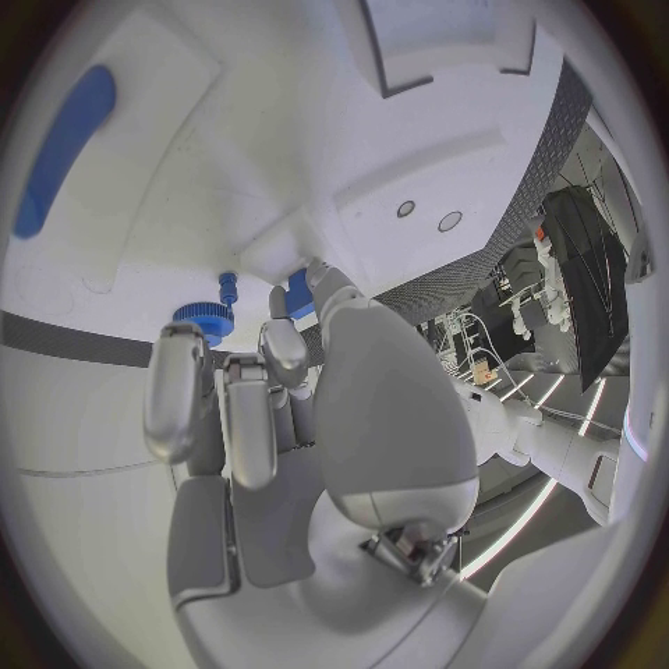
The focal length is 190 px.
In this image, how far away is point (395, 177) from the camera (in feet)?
0.29

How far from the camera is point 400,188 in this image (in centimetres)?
9.4

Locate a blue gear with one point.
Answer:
(211, 321)

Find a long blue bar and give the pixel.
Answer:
[63, 147]

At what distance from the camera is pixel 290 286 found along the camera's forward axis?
142 mm

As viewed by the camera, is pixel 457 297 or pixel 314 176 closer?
pixel 314 176

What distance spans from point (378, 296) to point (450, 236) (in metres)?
0.12

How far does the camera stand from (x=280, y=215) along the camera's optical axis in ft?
0.33

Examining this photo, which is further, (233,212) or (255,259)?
(255,259)

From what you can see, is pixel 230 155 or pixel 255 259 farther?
pixel 255 259

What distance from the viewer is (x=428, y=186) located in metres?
0.09

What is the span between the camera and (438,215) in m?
0.12

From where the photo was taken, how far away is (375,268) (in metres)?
0.17

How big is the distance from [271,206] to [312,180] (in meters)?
0.03

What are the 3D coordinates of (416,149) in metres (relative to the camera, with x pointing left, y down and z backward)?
(-0.048, -0.082, -0.078)

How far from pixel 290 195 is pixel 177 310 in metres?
0.13

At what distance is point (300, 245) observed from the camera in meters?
0.12

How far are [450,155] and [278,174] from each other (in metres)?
0.10

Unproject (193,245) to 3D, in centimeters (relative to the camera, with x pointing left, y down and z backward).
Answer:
(8.3, -4.4, -9.4)
